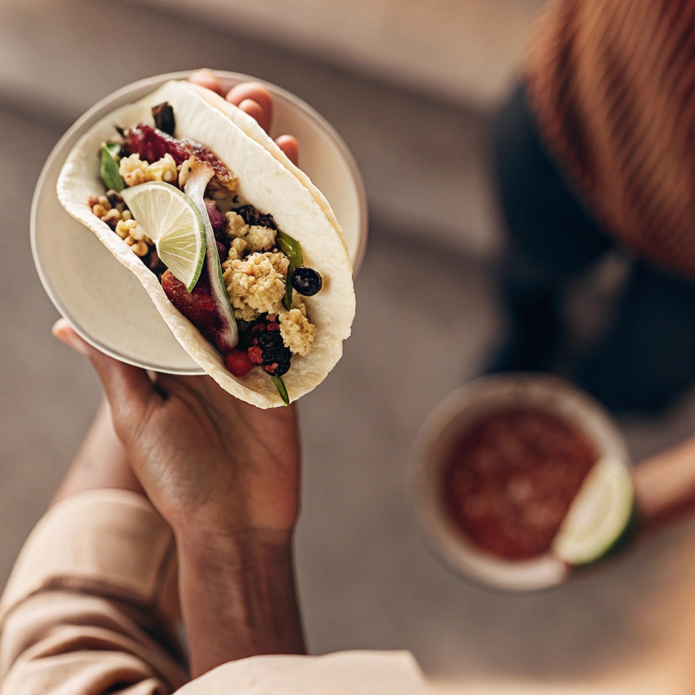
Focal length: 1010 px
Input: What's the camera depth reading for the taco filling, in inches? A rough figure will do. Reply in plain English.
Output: Close to 19 inches.
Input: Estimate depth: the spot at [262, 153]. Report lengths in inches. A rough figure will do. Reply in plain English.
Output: Close to 18 inches.
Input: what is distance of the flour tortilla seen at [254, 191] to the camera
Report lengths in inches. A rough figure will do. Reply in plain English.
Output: Depth: 19 inches.
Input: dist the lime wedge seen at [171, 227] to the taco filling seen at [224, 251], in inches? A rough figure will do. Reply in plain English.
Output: My estimate is 1 inch.
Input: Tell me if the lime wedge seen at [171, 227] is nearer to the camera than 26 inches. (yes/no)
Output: Yes.
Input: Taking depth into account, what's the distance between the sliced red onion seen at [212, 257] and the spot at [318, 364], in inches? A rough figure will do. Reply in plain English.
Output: About 3 inches apart.
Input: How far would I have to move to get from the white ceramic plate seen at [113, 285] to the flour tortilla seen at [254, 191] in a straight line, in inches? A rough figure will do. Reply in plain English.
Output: I get 3 inches.
